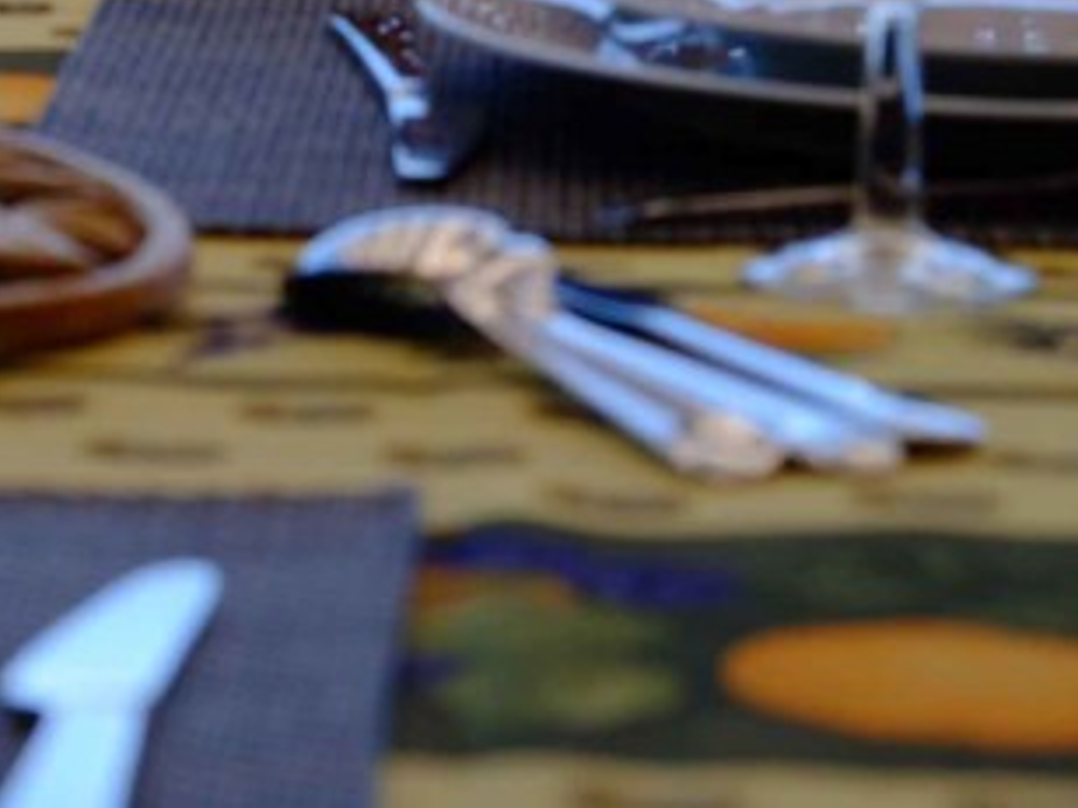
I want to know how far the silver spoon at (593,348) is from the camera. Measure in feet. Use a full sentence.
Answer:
From the lens, the silver spoon at (593,348) is about 5.0 feet away.
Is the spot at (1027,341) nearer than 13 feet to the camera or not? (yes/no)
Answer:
Yes
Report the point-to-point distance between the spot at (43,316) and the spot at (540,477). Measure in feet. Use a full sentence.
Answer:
The direct distance between the spot at (43,316) and the spot at (540,477) works out to 0.5 feet.
